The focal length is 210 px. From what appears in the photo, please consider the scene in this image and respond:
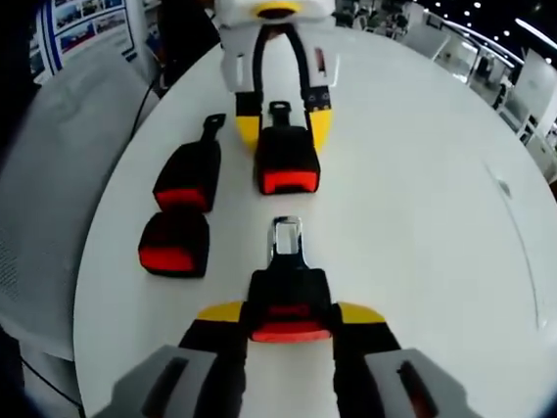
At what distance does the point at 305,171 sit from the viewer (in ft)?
0.537

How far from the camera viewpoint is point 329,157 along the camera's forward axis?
0.689 ft

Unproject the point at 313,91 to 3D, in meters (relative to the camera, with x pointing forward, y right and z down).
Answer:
(0.155, 0.030, -0.101)

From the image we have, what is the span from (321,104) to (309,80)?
24 mm

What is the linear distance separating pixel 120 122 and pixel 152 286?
269mm

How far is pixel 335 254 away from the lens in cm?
15.3

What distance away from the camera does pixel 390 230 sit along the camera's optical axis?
0.531 feet

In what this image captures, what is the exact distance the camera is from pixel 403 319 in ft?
0.394

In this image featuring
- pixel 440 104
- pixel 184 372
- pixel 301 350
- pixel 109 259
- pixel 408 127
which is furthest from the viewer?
pixel 440 104

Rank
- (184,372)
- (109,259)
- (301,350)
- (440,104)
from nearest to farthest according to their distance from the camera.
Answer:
(184,372) → (301,350) → (109,259) → (440,104)

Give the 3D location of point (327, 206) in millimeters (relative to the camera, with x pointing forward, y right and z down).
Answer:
(176, 42, -3)

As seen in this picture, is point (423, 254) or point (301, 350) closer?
point (301, 350)

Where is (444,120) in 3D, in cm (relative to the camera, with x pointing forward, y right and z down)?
(28.4, 32.9, -17.8)

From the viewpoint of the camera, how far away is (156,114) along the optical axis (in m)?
0.283

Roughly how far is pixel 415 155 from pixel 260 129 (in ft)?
0.637

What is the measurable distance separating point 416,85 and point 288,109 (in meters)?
0.410

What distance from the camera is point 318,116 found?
17.0cm

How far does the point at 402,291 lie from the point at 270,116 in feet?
0.800

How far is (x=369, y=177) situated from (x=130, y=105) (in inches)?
14.87

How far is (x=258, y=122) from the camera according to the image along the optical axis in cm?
17.6

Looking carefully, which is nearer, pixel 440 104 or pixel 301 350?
pixel 301 350

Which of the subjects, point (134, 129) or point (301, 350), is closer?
point (301, 350)

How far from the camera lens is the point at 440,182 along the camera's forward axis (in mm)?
194
